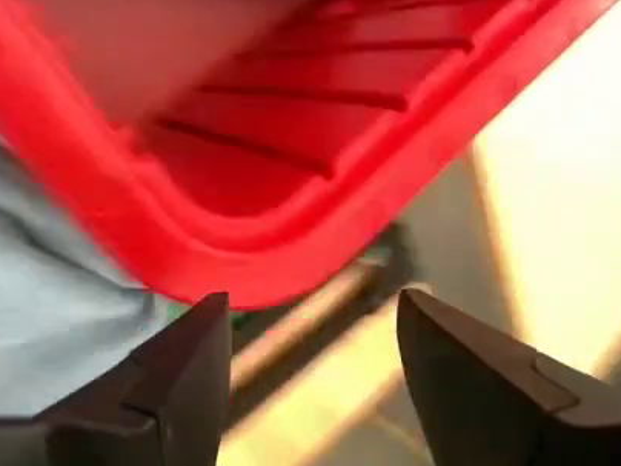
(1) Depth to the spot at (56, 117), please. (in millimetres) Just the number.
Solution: 103
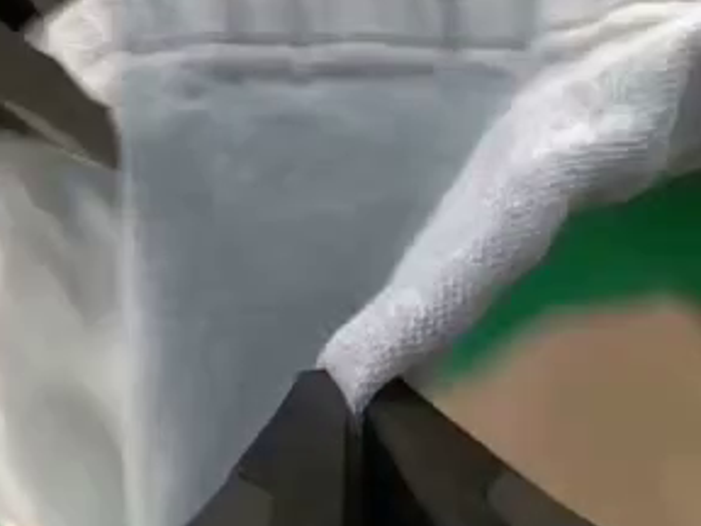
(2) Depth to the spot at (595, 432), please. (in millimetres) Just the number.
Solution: 368
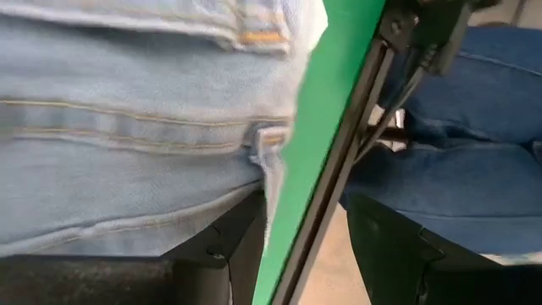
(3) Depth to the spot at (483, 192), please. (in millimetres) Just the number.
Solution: 444
